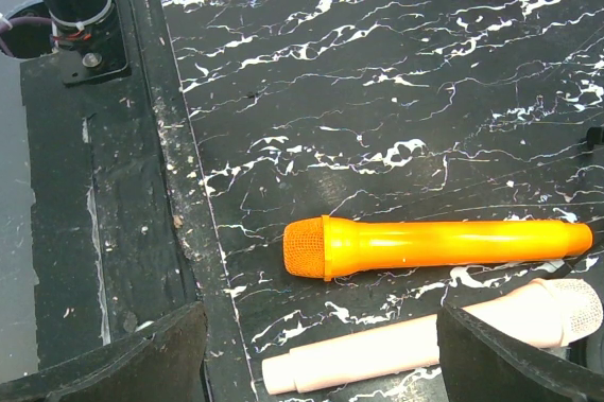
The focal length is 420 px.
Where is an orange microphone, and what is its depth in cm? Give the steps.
Pixel: (324, 246)
Endpoints: (283, 247), (582, 252)
Span in pixels = √((582 − 283)² + (252 − 247)²) = 299 px
True span ≈ 22.8 cm
Distance = focal length × true span ÷ span in pixels = 420 × 22.8 ÷ 299 = 32.0 cm
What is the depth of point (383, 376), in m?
0.303
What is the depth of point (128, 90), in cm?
42.6
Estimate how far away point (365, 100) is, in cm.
40.6
